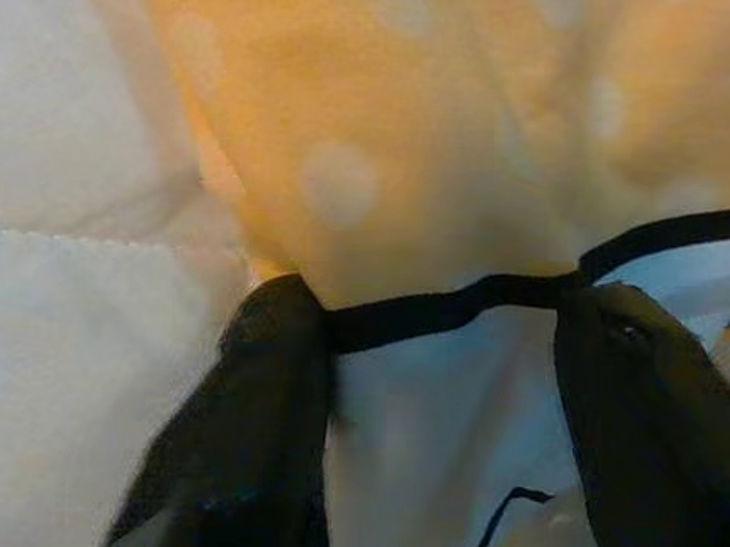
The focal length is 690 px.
What's the distance from my viewpoint to the spot at pixel (107, 390) in mm? Tell me briefly.

Somewhere near 98 millimeters.

Find the distance between the spot at pixel (553, 22) and the camera. (Unit: mm) Tell me briefly.

Depth: 91 millimeters.

From the camera, how far is the spot at pixel (49, 14) in mm? Answer in a sentence.

The camera is 83 millimeters from the spot at pixel (49, 14).

Estimate depth: the spot at pixel (49, 387). (Unit: mm) Tell me briefly.

94 millimeters or so.

please estimate depth for the spot at pixel (148, 301)
(Unit: mm) Tell me briefly.

Around 98 millimeters.

What's the depth to the spot at pixel (670, 97) in mm? Answer in a sentence.

That's 102 millimeters.

Tell me the distance between the camera and the spot at pixel (265, 94). (Unit: mm) Answer in a sentence.

That's 82 millimeters.

